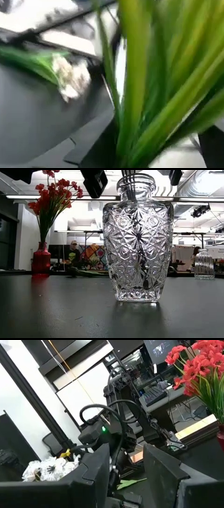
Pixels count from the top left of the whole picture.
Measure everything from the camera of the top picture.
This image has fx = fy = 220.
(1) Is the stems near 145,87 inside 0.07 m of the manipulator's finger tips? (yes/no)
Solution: Yes
